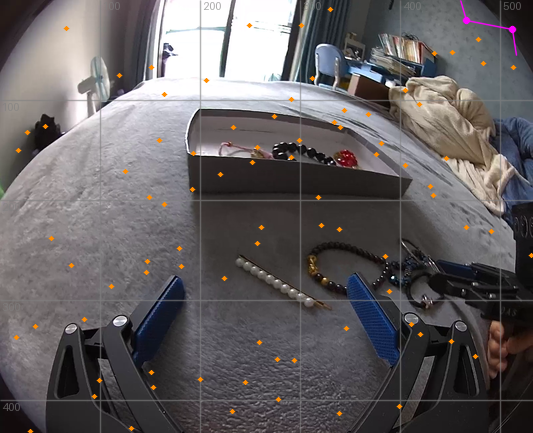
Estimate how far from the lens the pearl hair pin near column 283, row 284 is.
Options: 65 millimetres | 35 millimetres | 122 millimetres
122 millimetres
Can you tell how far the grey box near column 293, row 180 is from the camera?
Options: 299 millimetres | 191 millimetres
191 millimetres
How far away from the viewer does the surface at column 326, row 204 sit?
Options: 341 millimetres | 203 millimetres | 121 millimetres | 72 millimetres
203 millimetres
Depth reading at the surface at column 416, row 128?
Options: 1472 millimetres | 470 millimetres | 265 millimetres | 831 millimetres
831 millimetres
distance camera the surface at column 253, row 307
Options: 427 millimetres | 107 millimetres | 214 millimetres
107 millimetres
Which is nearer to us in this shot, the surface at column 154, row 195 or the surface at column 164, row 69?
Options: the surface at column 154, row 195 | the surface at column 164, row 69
the surface at column 154, row 195
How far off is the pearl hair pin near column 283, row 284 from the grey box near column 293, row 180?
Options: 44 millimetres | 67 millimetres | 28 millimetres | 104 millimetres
104 millimetres
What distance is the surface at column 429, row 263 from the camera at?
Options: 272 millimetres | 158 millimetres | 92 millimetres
158 millimetres
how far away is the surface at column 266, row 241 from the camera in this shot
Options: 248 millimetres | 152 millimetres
152 millimetres
